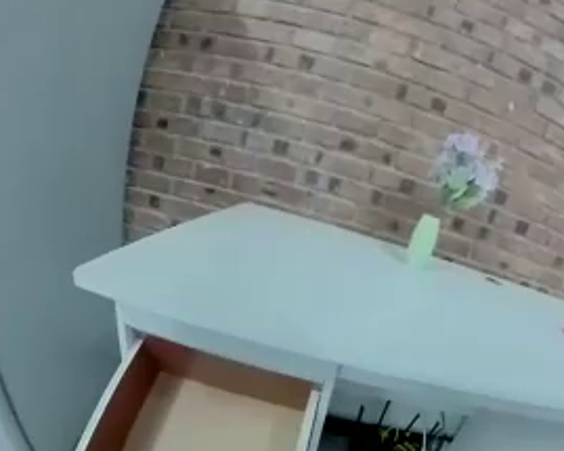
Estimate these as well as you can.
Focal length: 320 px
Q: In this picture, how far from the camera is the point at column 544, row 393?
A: About 28.8 centimeters.
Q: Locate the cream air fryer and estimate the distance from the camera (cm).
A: There isn't a cream air fryer in this view.
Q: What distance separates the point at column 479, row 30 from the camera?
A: 77.3 centimeters from the camera.
